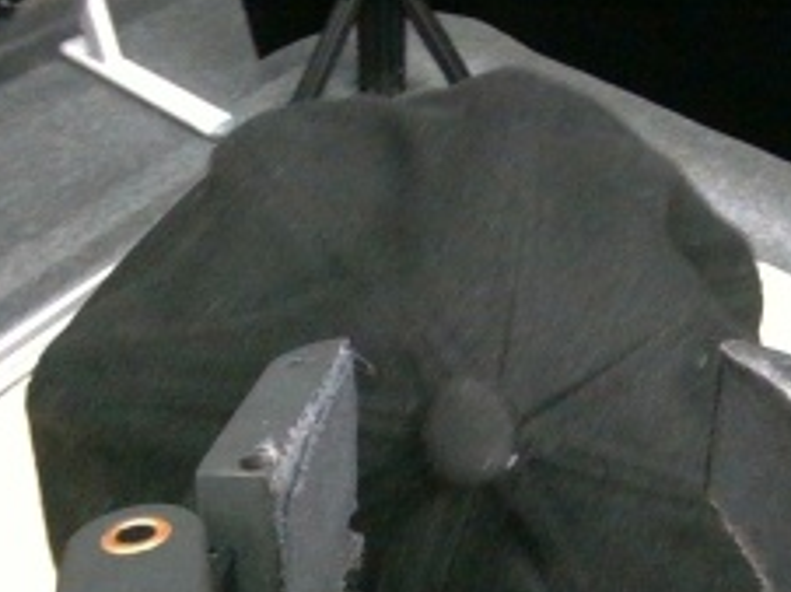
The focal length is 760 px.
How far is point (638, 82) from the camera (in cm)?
160.4
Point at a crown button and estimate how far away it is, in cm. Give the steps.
Pixel: (470, 432)
Endpoints: (450, 379), (485, 482)
Apparent size = sqrt((485 - 450)^2 + (482 - 379)^2) = 109 px
Actual size: about 1.9 cm
Distance from the camera = focal length * actual size / apparent size = 760 * 1.9 / 109 = 13.2 cm
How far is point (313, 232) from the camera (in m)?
0.166
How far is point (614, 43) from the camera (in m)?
1.583
